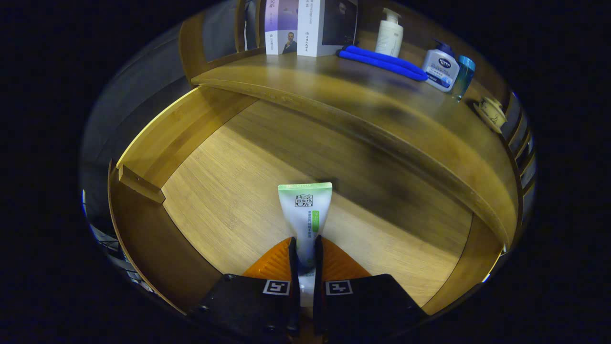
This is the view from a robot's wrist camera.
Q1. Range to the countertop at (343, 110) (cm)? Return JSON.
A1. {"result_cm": 8.0}

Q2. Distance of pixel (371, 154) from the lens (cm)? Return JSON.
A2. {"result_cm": 20.3}

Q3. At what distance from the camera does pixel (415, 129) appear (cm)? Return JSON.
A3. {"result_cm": 7.5}

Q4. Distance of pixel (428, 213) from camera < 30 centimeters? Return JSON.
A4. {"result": true}

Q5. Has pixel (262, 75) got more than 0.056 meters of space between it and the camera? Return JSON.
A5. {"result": true}

